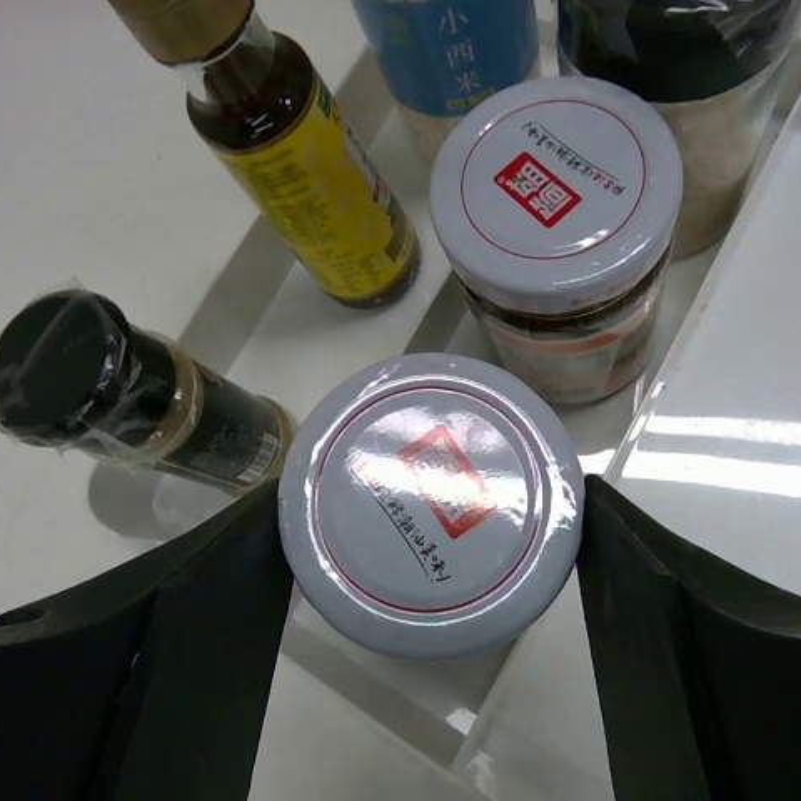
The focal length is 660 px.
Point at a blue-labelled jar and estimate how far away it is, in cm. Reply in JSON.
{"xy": [443, 40], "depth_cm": 20.2}
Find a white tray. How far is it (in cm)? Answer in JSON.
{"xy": [791, 334], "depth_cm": 23.2}
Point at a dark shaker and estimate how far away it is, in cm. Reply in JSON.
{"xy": [109, 392], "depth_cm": 15.9}
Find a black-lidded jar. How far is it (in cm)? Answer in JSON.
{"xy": [675, 50], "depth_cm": 15.3}
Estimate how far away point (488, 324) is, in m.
0.184
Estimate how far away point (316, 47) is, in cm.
31.8
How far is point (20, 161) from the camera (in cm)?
33.5
